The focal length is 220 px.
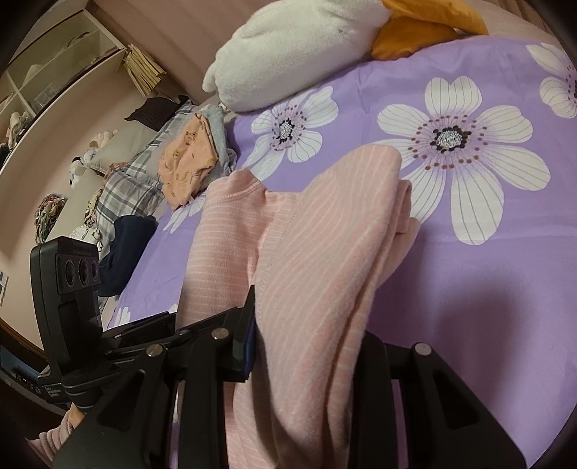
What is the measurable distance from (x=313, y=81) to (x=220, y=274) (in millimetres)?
379

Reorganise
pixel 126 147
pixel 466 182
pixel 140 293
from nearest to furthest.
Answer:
pixel 466 182, pixel 140 293, pixel 126 147

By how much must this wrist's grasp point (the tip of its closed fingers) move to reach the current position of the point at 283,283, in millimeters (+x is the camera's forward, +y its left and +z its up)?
(-29, 4, 15)

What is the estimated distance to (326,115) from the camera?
33.6 centimetres

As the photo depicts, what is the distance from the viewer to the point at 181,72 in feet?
3.629

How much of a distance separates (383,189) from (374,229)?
0.81 inches

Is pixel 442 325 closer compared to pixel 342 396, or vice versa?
pixel 342 396

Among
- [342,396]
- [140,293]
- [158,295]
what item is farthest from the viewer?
[140,293]

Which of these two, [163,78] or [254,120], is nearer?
[254,120]

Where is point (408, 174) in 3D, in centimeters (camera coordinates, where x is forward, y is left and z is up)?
(19.3, -11.9, 6.1)

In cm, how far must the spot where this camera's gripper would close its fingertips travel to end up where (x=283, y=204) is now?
7.9

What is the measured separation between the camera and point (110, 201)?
0.749m

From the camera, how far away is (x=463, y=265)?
11.9 cm

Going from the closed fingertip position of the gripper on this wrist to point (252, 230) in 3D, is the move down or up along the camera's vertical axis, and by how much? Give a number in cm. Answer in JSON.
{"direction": "up", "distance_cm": 4.1}

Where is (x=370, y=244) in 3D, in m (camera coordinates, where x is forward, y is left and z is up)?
(0.079, -0.031, -0.003)

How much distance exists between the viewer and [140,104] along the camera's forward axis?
115.7cm

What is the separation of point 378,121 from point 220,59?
0.358 m

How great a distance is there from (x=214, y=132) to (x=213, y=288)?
465mm

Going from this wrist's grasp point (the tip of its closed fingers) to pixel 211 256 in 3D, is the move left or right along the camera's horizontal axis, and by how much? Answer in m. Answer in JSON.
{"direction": "left", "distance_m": 0.058}

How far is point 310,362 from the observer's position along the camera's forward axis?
0.221ft

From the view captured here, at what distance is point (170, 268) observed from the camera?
1.324ft

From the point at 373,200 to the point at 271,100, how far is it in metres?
0.430

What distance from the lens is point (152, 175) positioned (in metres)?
0.875

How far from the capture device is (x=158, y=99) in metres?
1.163

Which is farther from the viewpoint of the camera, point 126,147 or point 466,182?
point 126,147

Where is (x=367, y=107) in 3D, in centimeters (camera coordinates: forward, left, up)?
(28.8, -12.1, 19.9)

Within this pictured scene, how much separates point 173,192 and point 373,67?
0.586 m
